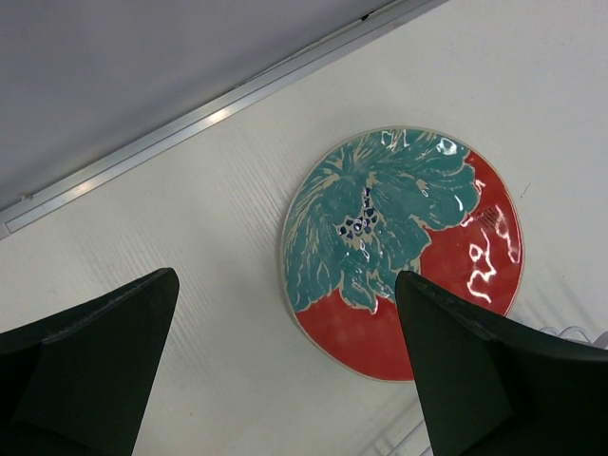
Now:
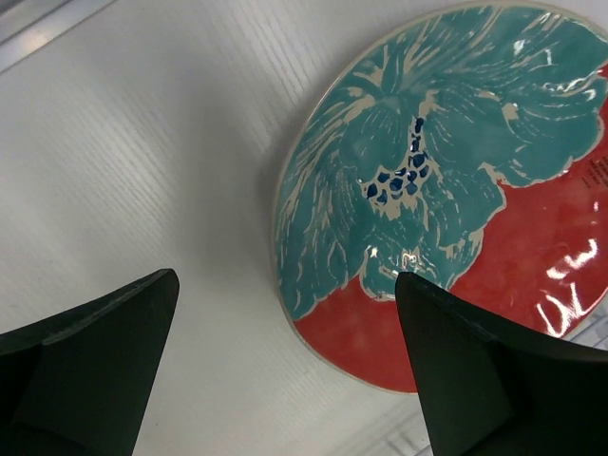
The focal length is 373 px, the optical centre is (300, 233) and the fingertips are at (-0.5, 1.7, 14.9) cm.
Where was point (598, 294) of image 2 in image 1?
[507, 301]
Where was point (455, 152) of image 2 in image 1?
[392, 207]
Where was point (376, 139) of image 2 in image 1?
[342, 198]
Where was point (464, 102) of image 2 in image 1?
[392, 178]
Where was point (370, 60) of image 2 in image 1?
[334, 154]
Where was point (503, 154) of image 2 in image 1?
[422, 209]
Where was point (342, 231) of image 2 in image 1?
[325, 256]
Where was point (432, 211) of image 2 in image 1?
[383, 245]
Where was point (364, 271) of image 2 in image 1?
[342, 285]
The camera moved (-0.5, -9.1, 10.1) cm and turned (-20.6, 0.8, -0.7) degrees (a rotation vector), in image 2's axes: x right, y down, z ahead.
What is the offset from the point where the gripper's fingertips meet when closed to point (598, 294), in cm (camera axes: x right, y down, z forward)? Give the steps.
In image 1: (507, 301)
Lens distortion: small
With the camera's turn undone = (507, 301) rotated by (20.6, -0.8, 0.7) degrees = (500, 168)
Parallax in y = 168 − 294 = -126 px
Pixels from centre = 168 − 233 = -65 px
Depth = (focal length × move down − pixels from centre × move ahead) ÷ parallax = (373 × (-9.1) − (-65) × 10.1) ÷ (-126) = (-3394.3 − (-656.5)) ÷ (-126) = -2737.8 ÷ (-126) = 21.7 cm
Right of the camera ≈ 17.7 cm
Down from the camera ≈ 3.6 cm
Offset = (right, down, depth) − fingertips = (17.7, 3.6, 21.7) − (-0.5, 1.7, 14.9) = (18.2, 1.9, 6.8) cm
Between the fingers? no
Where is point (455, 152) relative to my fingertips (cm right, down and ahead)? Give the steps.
In image 1: (392, 207)
Lens distortion: small
With the camera's turn undone = (392, 207) rotated by (20.6, -0.8, 0.7) degrees = (396, 64)
Parallax in y = 64 − 152 = -88 px
Pixels from centre = 64 − 233 = -169 px
Depth = (focal length × move down − pixels from centre × move ahead) ÷ parallax = (373 × (-9.1) − (-169) × 10.1) ÷ (-88) = (-3394.3 − (-1706.9)) ÷ (-88) = -1687.4 ÷ (-88) = 19.2 cm
Right of the camera = (x − centre x) × depth ÷ focal length = (455 − 300) × 19.2 ÷ 373 = 8.0 cm
Down from the camera = (y − centre y) × depth ÷ focal length = (152 − 233) × 19.2 ÷ 373 = -4.2 cm
Offset = (right, down, depth) − fingertips = (8.0, -4.2, 19.2) − (-0.5, 1.7, 14.9) = (8.5, -5.9, 4.3) cm
Between the fingers? no
